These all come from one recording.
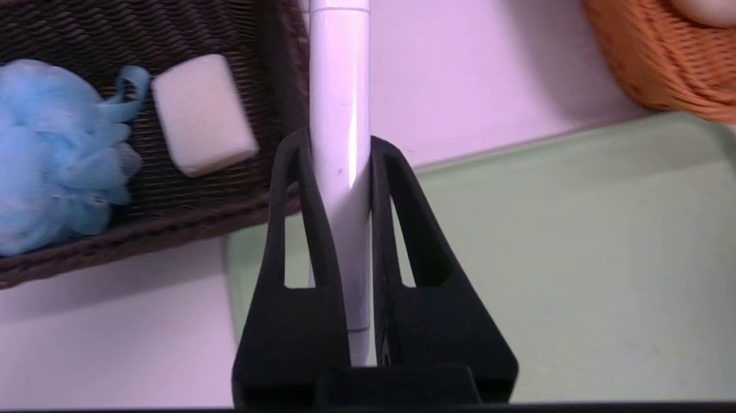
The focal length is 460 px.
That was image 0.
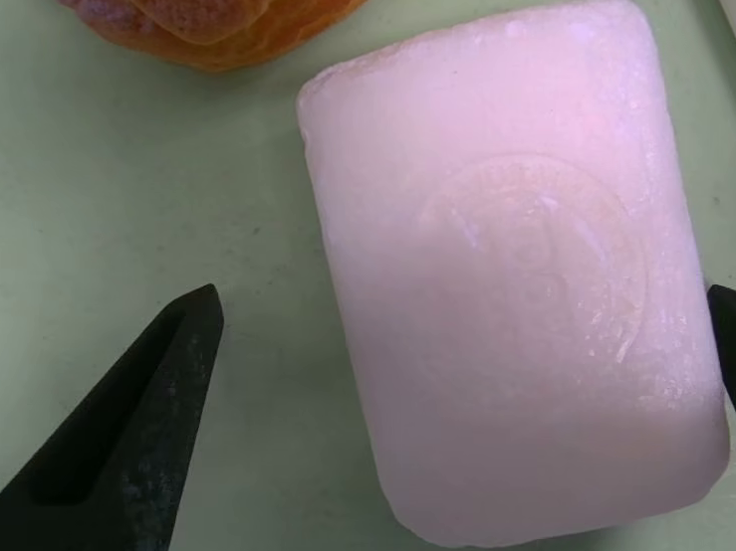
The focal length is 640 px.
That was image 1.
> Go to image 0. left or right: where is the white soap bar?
left
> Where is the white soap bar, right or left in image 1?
right
